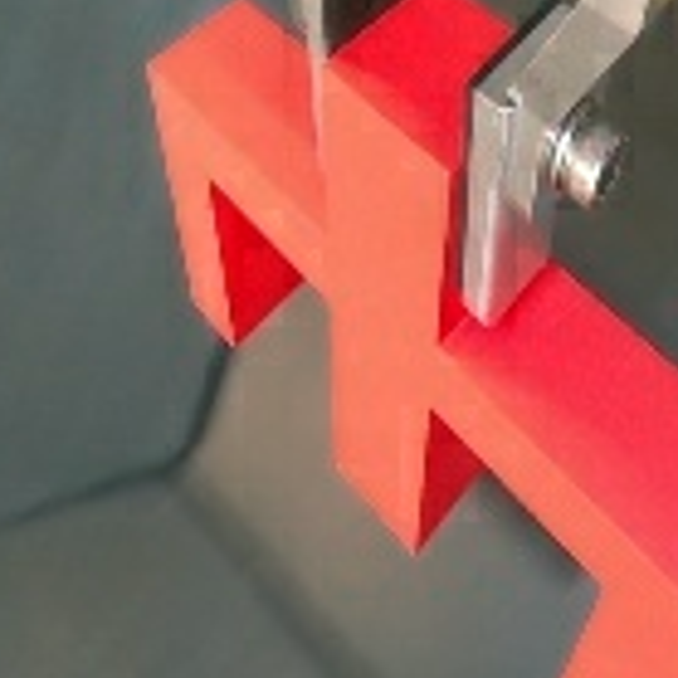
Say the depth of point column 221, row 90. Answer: 0.18 m
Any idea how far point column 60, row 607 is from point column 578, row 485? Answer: 0.47 m
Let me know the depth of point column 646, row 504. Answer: 0.13 m
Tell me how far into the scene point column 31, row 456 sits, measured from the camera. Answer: 0.54 m
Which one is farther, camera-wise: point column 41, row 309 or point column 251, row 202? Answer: Point column 41, row 309
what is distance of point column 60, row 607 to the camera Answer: 0.53 m
